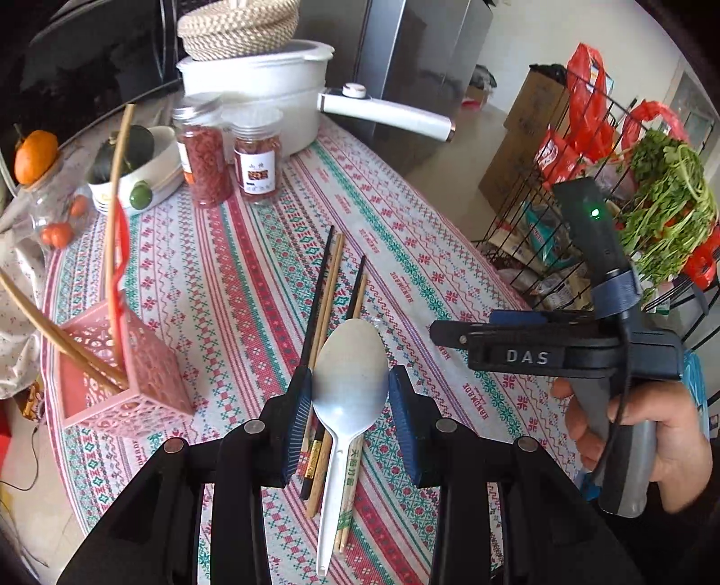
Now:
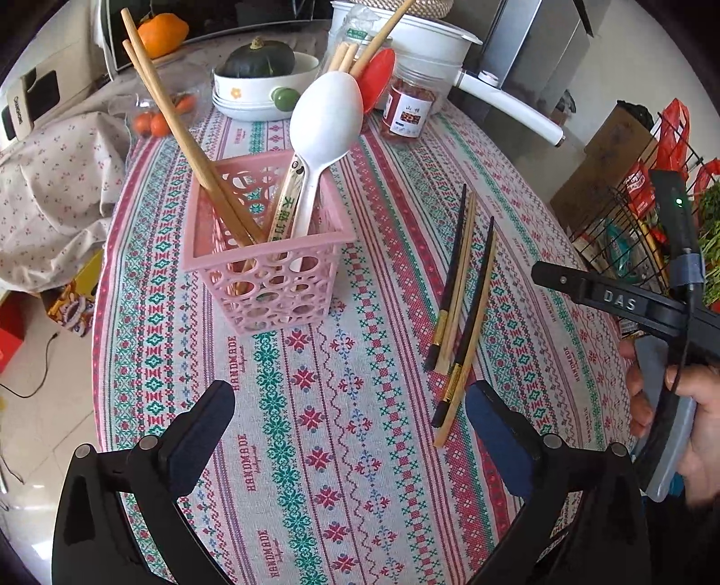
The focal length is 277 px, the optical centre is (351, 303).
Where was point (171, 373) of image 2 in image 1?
[105, 472]
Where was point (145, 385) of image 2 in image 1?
[93, 482]
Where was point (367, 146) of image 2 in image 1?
[228, 214]
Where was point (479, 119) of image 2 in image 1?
[368, 130]
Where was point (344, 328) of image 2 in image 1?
[210, 422]
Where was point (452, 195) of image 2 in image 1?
[315, 245]
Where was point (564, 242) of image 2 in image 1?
[465, 252]
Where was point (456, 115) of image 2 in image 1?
[336, 138]
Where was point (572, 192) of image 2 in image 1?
[499, 172]
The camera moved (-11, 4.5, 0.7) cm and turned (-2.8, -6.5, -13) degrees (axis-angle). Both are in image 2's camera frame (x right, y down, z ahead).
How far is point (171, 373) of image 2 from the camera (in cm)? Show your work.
Same point in image 1: (105, 472)
Lens distortion: too large to triangulate
Estimated depth ~ 16.7 cm
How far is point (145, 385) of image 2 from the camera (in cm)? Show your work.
Same point in image 1: (93, 482)
Lens distortion: too large to triangulate
Estimated depth ~ 15.8 cm
